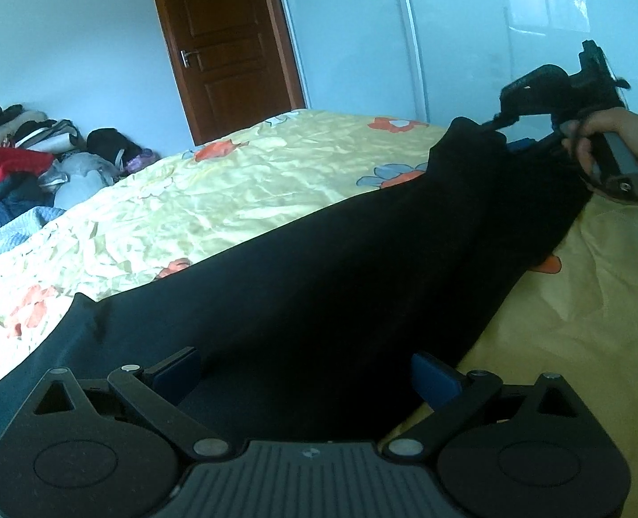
1. How far is the bed at (x=189, y=197) away from the brown wooden door at (x=229, y=50)?
222.3 centimetres
2. the brown wooden door at (x=229, y=50) vs the bed at (x=189, y=197), which is further away
The brown wooden door
3. camera to the spot at pixel (x=283, y=307) distance pls
19.0 centimetres
4. Between the spot at pixel (x=129, y=68) and the spot at pixel (x=218, y=297), which is further from where the shot was taken?
The spot at pixel (x=129, y=68)
5. Which of these is closer to the viewer: the spot at pixel (x=558, y=287) or the spot at pixel (x=547, y=205)?
The spot at pixel (x=558, y=287)
6. the depth at the spot at pixel (x=523, y=346)?
14.3 centimetres
7. Depth estimate for the spot at pixel (x=424, y=380), please.
11.7 centimetres
8. Give the 3D distance separating the spot at pixel (x=129, y=68) and the spot at pixel (x=523, y=346).
255.7 centimetres
